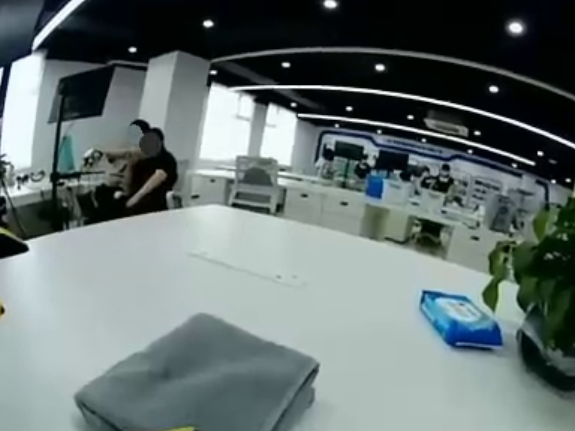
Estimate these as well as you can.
I want the one farther from the camera, the point at <342, 204> or the point at <237, 87>.
The point at <237, 87>, it's more distant.
What distance separates the point at <298, 54> from the point at <390, 389> in feet? No need to be exact.
Estimated: 16 feet.
How much distance separates the camera from the point at <78, 101> in feet? No need to be exact.
Close to 5 feet.
Is the point at <390, 389> more remote from the camera than the point at <298, 54>?
No
Of the point at <538, 419> and the point at <190, 253>, which has the smaller depth?
Pretty sure it's the point at <538, 419>.
